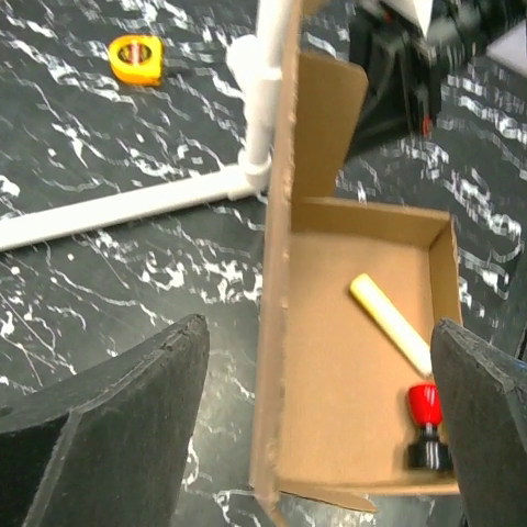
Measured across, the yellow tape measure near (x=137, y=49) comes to 5.9 cm.
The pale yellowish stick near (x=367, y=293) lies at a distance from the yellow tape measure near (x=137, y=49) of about 38.9 cm.
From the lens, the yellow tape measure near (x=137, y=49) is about 54.9 cm away.
